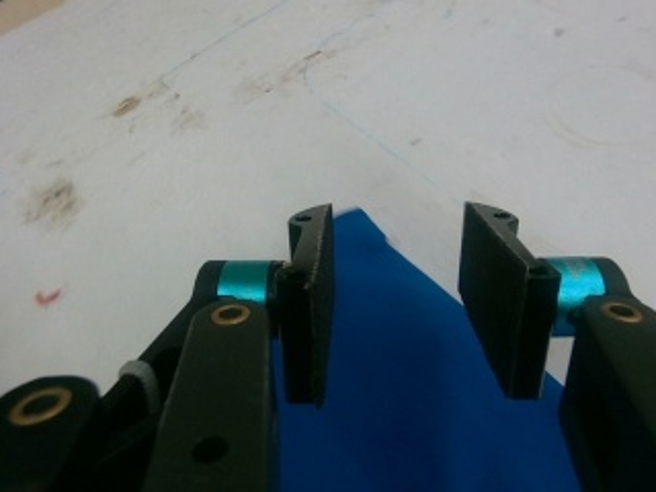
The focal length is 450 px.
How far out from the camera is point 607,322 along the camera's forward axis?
2.63 inches

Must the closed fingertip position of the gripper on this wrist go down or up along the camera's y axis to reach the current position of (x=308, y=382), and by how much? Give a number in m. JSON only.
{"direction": "down", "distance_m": 0.019}

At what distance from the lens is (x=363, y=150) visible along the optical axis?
0.667 feet

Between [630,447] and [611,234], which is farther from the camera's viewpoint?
[611,234]

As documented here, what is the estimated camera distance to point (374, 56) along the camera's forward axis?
9.28 inches

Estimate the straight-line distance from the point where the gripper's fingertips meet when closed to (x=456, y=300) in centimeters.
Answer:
5.6

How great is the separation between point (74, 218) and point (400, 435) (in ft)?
0.58

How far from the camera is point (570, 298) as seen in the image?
0.08 meters

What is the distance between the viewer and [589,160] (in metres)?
0.18

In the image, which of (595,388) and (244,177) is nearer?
(595,388)

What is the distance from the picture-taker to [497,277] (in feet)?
0.30

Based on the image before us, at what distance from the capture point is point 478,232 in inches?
4.16

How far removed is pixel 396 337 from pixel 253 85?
0.523 feet

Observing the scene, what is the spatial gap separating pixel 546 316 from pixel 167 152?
0.654ft

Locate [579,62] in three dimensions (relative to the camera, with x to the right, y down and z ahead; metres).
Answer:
(0.121, -0.088, 0.206)

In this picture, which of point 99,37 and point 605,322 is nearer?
point 605,322

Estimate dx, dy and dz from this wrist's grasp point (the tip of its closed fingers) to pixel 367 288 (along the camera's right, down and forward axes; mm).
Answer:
(0, 9, 54)

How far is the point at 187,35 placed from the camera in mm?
276

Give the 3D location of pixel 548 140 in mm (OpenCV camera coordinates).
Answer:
(96, -46, 187)

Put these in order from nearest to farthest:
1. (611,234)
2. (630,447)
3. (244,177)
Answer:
(630,447) < (611,234) < (244,177)

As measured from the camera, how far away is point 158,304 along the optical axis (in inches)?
7.19

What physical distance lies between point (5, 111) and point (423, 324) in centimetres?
27.1

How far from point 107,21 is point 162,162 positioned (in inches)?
5.82

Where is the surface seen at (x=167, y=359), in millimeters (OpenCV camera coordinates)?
(-26, 18, 74)

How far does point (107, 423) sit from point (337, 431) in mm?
95

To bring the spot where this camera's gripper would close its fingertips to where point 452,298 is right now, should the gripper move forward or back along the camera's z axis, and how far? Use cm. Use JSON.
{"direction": "forward", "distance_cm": 4.6}

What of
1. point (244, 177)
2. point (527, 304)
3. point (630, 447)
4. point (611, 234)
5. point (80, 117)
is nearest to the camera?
point (630, 447)
